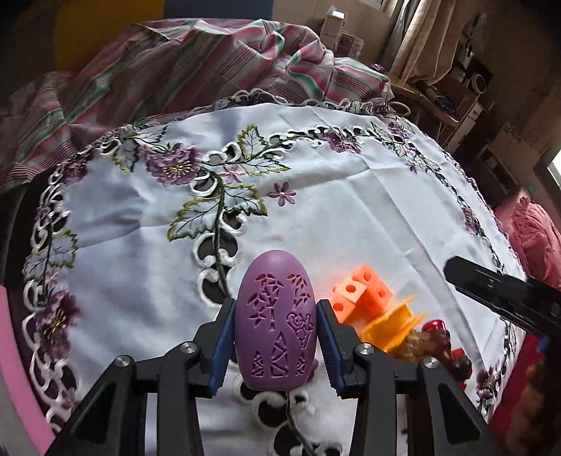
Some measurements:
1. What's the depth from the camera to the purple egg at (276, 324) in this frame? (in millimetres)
95 millimetres.
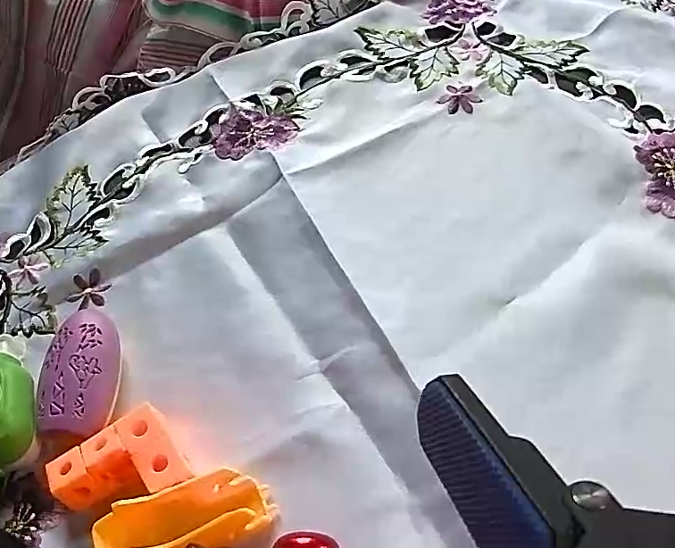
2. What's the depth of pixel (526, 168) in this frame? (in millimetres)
293 millimetres.
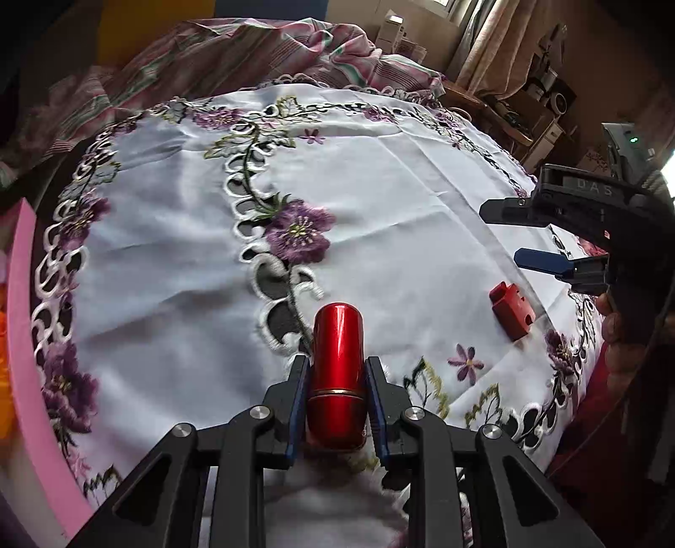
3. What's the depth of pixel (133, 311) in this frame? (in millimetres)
114 millimetres.
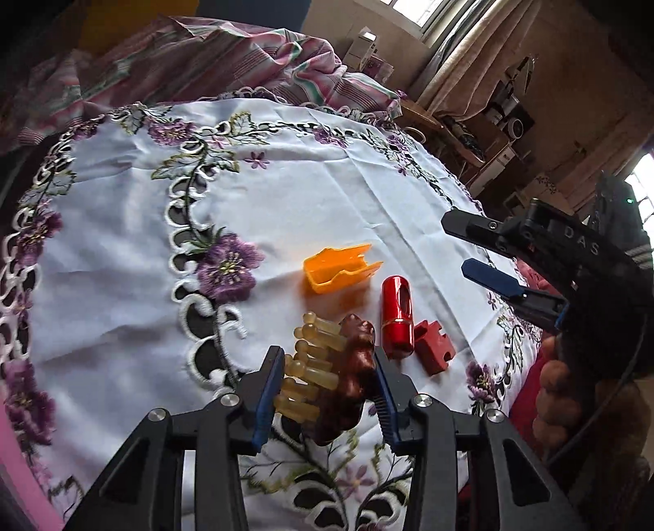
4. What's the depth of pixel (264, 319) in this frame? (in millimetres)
163 millimetres.
